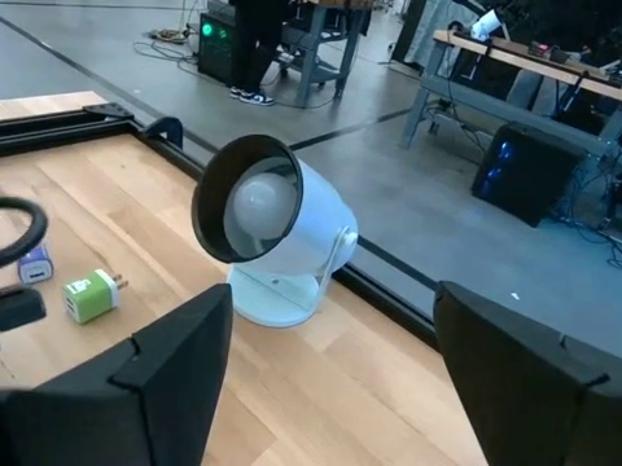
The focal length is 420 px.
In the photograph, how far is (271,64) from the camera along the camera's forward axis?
11.490 ft

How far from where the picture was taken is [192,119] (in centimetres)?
285.9

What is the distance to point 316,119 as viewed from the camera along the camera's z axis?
3354mm

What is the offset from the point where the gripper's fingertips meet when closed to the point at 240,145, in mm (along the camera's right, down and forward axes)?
(-69, -93, 253)

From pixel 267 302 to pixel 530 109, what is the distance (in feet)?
9.53

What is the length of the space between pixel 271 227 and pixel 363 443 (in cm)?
19.4

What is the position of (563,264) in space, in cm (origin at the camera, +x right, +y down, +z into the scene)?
(139.6, 17.6, 236.6)

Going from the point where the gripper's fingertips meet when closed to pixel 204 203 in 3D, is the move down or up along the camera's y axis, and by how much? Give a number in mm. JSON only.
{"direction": "up", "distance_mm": 44}

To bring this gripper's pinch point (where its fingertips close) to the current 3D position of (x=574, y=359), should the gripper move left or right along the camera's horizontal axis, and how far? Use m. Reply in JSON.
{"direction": "right", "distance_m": 0.034}

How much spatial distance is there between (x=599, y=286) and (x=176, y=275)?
8.118ft

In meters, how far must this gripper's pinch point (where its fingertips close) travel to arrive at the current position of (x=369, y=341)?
0.35

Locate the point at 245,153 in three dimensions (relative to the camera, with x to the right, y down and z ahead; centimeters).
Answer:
(-5.8, -7.0, 37.0)

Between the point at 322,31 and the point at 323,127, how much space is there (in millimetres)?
749

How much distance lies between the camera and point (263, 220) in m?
0.35

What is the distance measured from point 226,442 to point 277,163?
0.751 feet

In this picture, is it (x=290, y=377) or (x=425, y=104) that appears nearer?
(x=290, y=377)

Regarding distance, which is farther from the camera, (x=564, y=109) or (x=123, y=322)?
(x=564, y=109)

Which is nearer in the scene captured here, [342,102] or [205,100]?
[205,100]

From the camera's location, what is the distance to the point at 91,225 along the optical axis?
490 millimetres

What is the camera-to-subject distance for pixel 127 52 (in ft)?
12.13

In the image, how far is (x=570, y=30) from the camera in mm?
2799

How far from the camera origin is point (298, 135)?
304.1 centimetres

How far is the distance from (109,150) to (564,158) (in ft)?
8.41

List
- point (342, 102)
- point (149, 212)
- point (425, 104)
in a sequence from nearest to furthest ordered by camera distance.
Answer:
point (149, 212) < point (425, 104) < point (342, 102)

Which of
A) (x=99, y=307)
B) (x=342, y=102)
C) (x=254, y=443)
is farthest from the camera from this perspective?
(x=342, y=102)

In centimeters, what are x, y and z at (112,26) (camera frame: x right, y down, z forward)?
(-204.1, -212.0, 421.5)

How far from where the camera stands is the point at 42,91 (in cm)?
270.2
